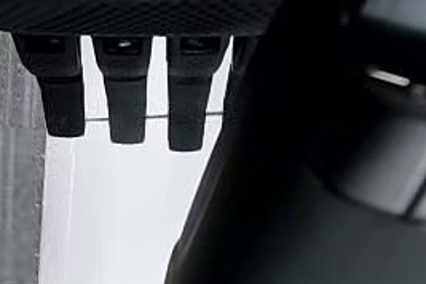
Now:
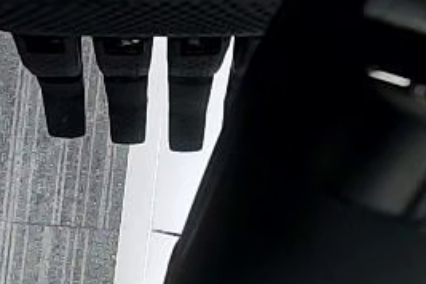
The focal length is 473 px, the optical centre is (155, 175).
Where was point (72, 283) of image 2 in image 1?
[0, 182]
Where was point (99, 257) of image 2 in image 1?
[27, 156]
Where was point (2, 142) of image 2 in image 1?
out of view
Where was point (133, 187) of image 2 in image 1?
hidden
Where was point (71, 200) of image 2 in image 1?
out of view
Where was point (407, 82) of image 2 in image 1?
on the gripper
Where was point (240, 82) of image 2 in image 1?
on the gripper
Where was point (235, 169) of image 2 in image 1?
on the gripper
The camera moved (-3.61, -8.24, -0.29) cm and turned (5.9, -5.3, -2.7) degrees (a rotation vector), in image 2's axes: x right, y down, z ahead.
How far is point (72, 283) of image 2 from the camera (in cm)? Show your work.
Same point in image 1: (0, 182)
Lens distortion: small
Without the rotation = (0, 182) rotated by (-5.9, 5.3, 2.7) degrees = (45, 224)
Disparity in y = 224 − 283 = -59 px
Pixels from centre = 224 − 175 = 49 px
Depth = (focal length × move down − pixels from centre × move ahead) ÷ disparity = (473 × (-8.24) − 49 × (-0.29)) ÷ (-59) = (-3897.52 − (-14.21)) ÷ (-59) = -3883.31 ÷ (-59) = 65.8 cm
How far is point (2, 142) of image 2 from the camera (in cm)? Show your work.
Same point in image 1: out of view, so can't triangulate
Depth by eye ≈ 60.2 cm
